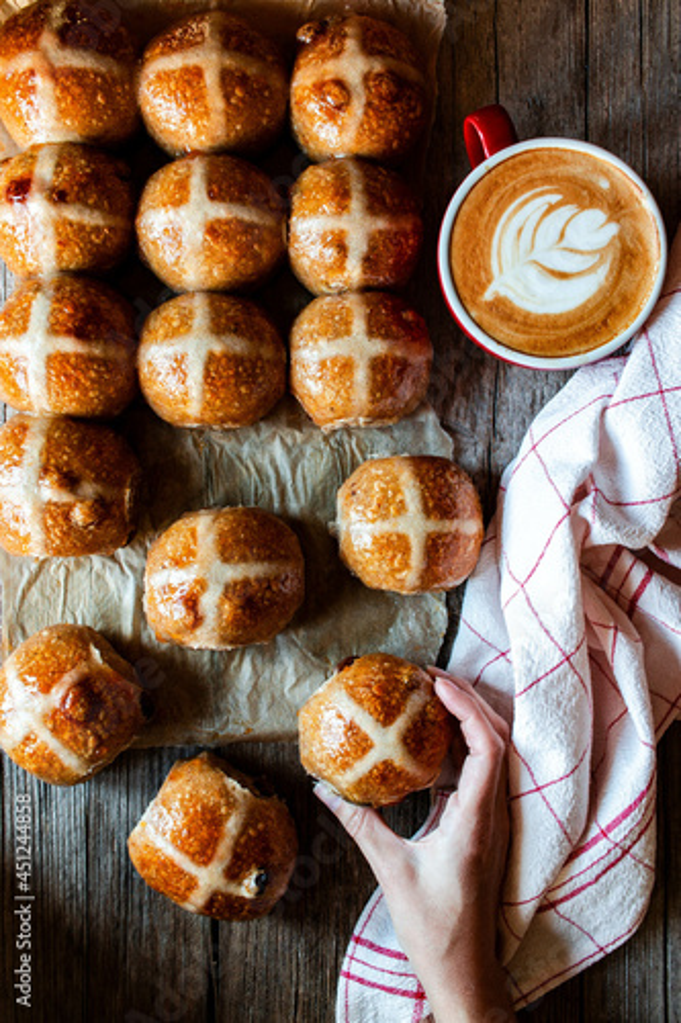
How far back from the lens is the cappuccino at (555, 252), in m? 0.494 m
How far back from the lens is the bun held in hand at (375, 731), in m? 0.506 m
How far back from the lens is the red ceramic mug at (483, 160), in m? 0.499 m
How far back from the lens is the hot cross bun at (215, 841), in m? 0.514 m
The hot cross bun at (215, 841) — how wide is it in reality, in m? 0.073 m
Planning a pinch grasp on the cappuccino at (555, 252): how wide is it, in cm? 9.1 cm
